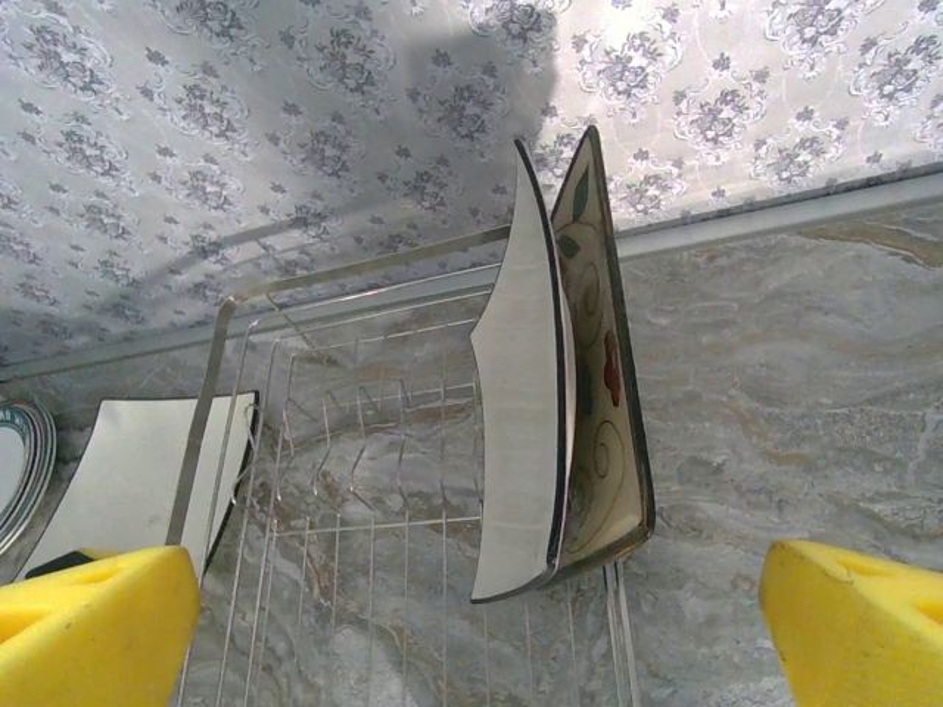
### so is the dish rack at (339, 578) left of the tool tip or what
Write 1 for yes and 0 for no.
1

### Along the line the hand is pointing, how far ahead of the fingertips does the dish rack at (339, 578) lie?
Looks like 27.8 centimeters.

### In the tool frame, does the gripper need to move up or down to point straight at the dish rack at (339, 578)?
Go down.

